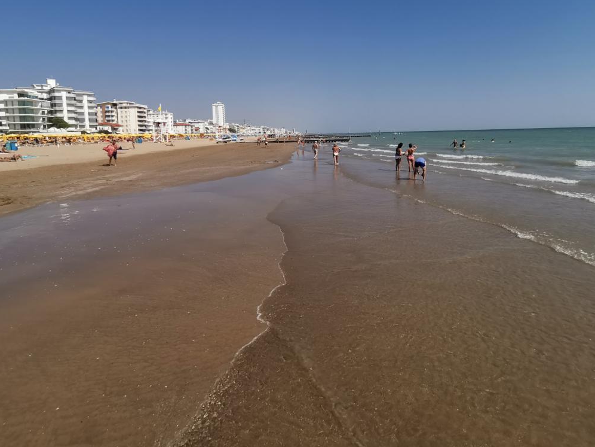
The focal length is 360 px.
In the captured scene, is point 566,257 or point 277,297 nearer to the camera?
point 277,297

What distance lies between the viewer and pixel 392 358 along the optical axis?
375 cm

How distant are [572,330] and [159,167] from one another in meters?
25.8

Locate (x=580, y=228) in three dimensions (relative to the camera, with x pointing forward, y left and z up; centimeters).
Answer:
(889, -685, -13)

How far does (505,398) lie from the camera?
3.22 meters

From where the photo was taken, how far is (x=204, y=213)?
10.5 metres

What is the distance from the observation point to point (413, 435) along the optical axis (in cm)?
282

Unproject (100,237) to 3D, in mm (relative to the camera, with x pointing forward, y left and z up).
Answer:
(7913, 4347, -314)

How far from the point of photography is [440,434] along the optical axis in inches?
112

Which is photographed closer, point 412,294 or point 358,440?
point 358,440

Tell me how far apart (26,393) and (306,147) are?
246 feet

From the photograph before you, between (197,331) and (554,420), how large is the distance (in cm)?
348

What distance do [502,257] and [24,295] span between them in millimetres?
7971

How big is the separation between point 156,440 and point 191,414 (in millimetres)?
309

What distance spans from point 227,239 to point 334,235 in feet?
8.04

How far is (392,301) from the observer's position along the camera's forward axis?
5.04 metres

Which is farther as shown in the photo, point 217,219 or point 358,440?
point 217,219

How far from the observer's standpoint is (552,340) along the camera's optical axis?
13.6ft

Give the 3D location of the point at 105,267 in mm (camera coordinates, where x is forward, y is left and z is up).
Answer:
(6192, 3315, -750)

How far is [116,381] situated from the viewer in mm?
3328

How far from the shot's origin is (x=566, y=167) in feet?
85.6

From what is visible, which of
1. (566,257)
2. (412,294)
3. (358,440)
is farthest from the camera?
(566,257)

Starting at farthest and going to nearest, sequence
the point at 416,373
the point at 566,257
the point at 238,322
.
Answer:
the point at 566,257 > the point at 238,322 > the point at 416,373
